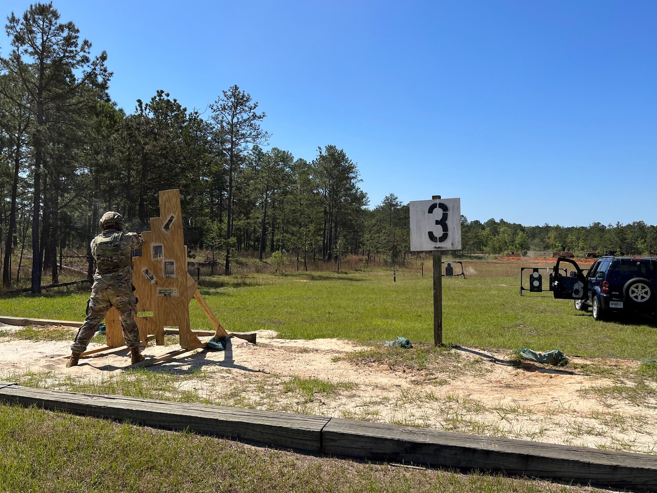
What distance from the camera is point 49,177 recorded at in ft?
70.0

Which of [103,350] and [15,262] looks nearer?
[103,350]

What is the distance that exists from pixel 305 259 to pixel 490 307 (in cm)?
2914

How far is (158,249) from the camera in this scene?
7.21 meters

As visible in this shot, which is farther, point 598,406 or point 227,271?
point 227,271

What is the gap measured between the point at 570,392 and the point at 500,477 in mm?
2779

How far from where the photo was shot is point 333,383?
17.7 ft

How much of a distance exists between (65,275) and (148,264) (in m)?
24.6

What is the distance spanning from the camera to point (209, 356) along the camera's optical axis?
706 centimetres

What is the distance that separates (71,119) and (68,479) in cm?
2235

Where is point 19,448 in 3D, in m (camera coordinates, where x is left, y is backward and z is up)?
(2.24, -3.31, -1.46)

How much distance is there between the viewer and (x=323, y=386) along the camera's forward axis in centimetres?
520

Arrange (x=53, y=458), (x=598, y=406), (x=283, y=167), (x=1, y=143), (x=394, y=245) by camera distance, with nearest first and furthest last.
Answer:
(x=53, y=458) → (x=598, y=406) → (x=1, y=143) → (x=283, y=167) → (x=394, y=245)

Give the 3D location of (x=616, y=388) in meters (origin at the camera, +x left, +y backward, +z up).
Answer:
(-3.41, -5.17, -1.68)

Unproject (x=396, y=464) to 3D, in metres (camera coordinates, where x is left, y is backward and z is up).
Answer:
(-0.48, -3.16, -1.54)

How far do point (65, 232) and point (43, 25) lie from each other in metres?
11.3

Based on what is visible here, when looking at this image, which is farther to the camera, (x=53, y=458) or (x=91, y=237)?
(x=91, y=237)

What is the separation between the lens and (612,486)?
2.80 metres

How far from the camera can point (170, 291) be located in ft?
23.4

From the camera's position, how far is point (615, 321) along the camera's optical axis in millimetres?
11755

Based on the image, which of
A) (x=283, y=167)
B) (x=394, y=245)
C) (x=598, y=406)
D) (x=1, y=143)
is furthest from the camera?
(x=394, y=245)

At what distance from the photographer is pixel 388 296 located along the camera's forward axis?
18754mm

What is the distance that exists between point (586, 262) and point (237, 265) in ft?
153
